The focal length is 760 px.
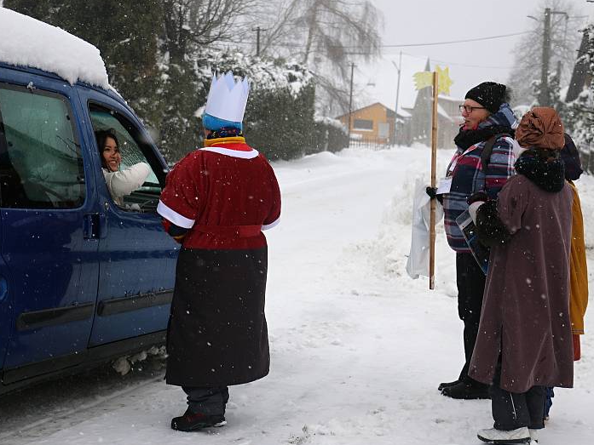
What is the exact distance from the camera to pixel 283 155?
95.3ft

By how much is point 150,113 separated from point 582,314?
48.8 ft

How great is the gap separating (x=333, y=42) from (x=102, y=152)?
37.7 m

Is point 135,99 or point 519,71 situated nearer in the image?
point 135,99

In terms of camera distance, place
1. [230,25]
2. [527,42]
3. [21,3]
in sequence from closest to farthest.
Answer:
[21,3] → [230,25] → [527,42]

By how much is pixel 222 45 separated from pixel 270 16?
495 inches

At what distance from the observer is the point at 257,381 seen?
521 centimetres

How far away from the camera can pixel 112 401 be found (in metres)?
4.65

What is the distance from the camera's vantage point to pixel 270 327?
6738 mm

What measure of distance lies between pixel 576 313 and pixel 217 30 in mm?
25222

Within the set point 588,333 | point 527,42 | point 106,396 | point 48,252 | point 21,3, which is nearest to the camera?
point 48,252

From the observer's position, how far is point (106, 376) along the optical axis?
522 centimetres

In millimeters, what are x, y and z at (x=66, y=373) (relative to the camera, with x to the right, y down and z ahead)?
(-1239, 809, 4099)

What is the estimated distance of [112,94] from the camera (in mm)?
4670

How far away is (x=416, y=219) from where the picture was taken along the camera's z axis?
651 cm

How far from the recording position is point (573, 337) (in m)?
4.14

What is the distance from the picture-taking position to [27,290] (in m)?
3.64

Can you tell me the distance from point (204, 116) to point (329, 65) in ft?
127

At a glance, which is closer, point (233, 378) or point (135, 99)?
point (233, 378)

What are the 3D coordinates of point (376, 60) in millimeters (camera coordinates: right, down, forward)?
(4385, -8960, 42146)

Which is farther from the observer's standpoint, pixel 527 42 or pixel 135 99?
pixel 527 42

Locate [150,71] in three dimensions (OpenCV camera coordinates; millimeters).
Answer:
(-3397, -3516, 17687)

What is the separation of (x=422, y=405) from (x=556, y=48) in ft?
247
